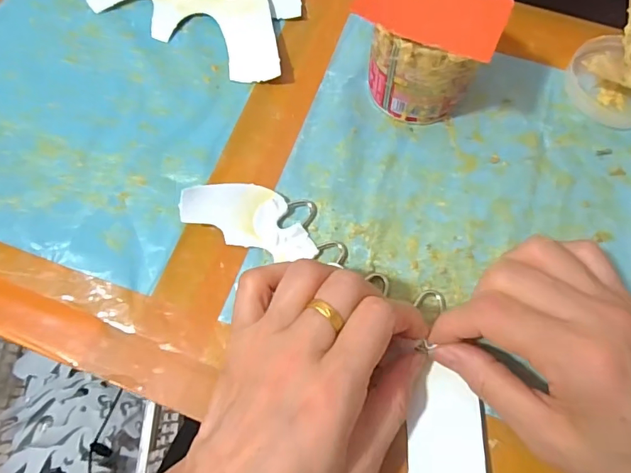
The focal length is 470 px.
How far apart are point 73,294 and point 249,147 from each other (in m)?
0.14

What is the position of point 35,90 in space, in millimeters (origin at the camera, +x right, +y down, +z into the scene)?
(-197, -103, 320)

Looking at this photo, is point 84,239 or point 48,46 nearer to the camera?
point 84,239

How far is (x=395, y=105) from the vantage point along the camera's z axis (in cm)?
29.1

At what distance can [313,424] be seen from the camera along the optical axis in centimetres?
19.7

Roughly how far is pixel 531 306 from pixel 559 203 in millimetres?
105

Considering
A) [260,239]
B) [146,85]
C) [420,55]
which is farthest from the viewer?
[146,85]

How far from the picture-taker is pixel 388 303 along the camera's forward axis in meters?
0.22

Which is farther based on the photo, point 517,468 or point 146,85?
point 146,85

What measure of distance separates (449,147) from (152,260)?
0.20 m

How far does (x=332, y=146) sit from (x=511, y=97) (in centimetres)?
12.8

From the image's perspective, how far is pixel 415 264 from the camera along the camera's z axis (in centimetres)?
27.5

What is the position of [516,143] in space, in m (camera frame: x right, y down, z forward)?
(0.130, -0.060, 0.295)

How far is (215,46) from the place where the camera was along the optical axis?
1.072 feet

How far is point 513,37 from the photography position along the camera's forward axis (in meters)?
0.32

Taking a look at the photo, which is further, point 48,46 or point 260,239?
point 48,46

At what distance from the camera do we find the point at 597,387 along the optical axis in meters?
0.19

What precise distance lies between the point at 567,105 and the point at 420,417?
22.0cm

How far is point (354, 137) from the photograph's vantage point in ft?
0.99

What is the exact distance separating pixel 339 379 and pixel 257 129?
175 mm

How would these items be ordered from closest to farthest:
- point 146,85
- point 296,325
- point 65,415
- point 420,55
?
point 296,325 < point 420,55 < point 146,85 < point 65,415

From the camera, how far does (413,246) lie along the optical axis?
27.8 cm

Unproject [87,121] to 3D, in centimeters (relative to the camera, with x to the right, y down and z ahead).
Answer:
(-15.7, -8.0, 31.6)
